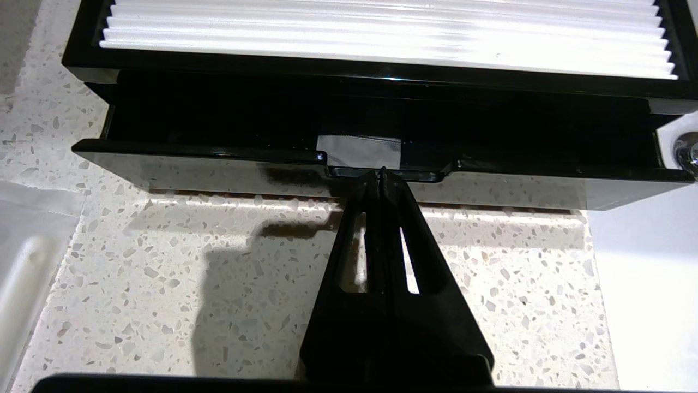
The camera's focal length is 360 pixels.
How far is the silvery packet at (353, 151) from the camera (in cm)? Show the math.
True span ~ 3.7 cm
Endpoints: (319, 150), (400, 153)
Apparent span = sqrt((400 - 319)**2 + (153 - 150)**2) = 81 px
Depth = focal length * true span / apparent span = 360 * 3.7 / 81 = 16.4 cm
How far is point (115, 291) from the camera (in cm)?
15.7
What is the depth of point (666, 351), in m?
0.283
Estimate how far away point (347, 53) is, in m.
0.117
